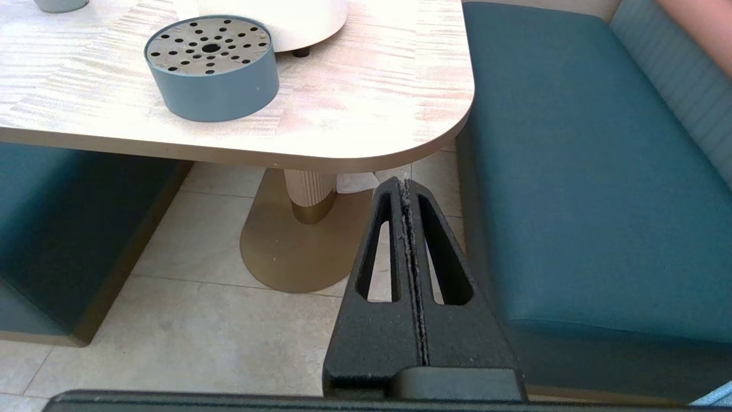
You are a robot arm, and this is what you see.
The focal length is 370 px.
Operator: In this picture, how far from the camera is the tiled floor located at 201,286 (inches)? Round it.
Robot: 40 inches
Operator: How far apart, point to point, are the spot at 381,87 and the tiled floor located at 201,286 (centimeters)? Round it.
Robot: 85 centimeters
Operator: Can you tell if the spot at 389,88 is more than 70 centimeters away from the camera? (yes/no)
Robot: no
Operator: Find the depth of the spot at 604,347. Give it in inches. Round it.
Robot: 23 inches
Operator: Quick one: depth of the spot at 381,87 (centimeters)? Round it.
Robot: 41 centimeters
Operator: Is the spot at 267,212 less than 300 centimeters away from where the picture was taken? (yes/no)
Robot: yes
